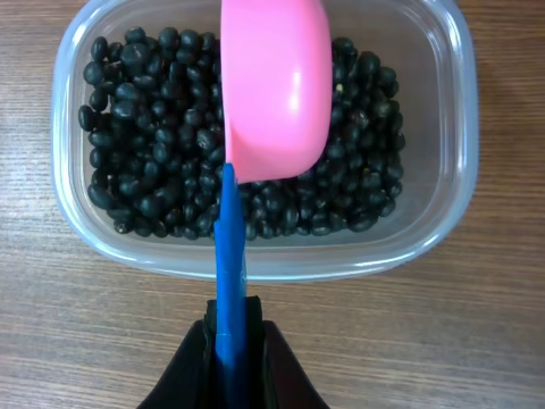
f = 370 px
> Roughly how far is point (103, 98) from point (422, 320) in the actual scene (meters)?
0.195
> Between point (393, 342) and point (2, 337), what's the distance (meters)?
0.228
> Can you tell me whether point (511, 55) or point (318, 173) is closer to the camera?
point (318, 173)
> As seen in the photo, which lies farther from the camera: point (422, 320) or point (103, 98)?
point (422, 320)
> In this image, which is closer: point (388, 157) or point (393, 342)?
point (388, 157)
